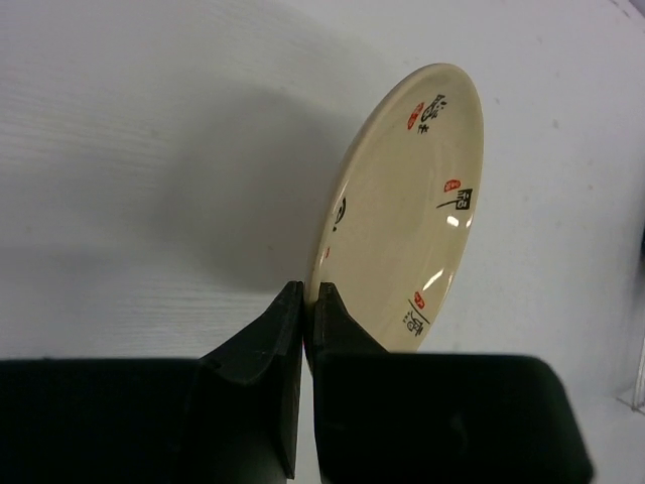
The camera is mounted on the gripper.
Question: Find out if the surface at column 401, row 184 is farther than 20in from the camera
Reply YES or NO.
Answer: NO

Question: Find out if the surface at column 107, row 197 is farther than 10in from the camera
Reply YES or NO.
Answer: NO

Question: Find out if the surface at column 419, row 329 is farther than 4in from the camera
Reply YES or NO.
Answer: YES

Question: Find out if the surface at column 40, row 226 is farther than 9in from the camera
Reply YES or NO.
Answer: NO

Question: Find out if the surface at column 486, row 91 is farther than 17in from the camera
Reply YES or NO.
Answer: NO

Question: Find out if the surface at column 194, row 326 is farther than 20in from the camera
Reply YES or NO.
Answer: NO

